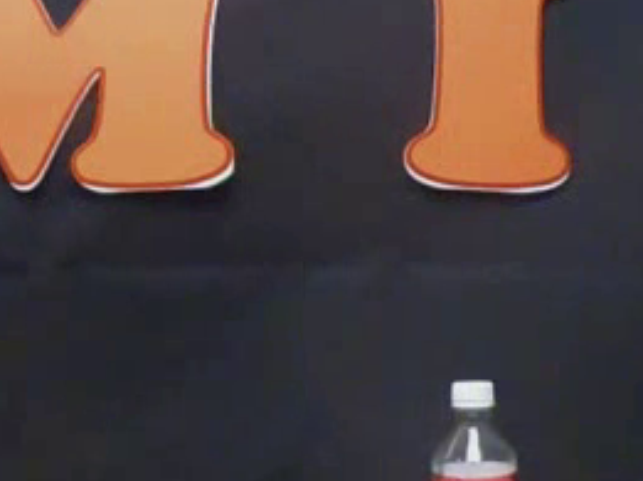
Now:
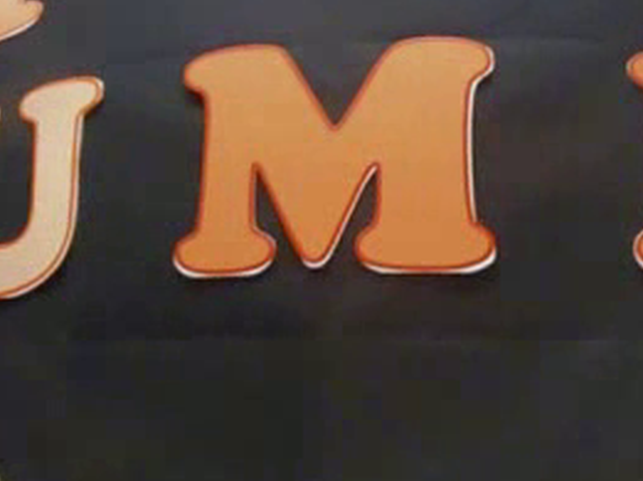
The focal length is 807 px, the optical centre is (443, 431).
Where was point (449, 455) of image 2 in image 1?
[178, 410]
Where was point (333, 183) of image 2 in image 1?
[50, 93]
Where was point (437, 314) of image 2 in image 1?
[171, 243]
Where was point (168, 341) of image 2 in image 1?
out of view
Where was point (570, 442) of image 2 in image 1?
[323, 391]
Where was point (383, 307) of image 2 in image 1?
[106, 235]
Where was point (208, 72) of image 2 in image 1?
out of view
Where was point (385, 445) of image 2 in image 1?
[103, 400]
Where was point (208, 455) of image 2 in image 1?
out of view
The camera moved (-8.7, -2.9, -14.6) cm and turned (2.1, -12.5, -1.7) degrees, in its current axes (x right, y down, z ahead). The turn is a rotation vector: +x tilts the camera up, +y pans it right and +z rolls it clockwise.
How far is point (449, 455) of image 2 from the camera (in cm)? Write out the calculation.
Match in image 1: (178, 410)
Lens distortion: too large to triangulate
Depth by eye ≈ 86.9 cm
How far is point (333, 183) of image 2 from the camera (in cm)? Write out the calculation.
Match in image 1: (50, 93)
Lens distortion: too large to triangulate
Depth by eye ≈ 85.2 cm
